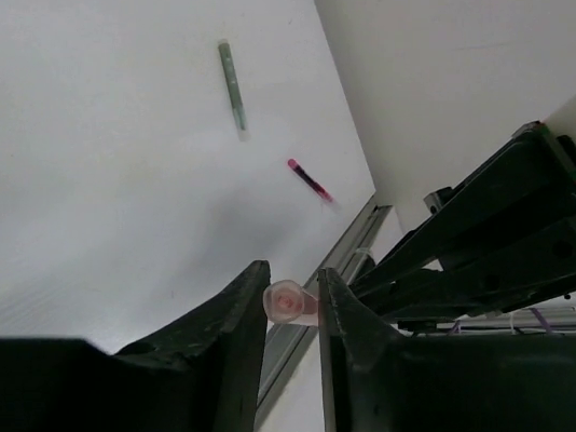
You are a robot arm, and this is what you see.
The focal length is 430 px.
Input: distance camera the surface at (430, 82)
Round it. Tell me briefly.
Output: Somewhere near 0.77 m.
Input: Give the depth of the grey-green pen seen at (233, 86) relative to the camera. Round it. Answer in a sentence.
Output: The grey-green pen seen at (233, 86) sits about 0.50 m away.
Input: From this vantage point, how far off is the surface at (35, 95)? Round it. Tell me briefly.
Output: Looks like 0.31 m.
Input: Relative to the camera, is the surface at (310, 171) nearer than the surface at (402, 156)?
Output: yes
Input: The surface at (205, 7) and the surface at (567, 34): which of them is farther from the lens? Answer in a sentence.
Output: My answer is the surface at (567, 34).
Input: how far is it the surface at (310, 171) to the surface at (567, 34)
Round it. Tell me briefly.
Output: Somewhere around 0.47 m.
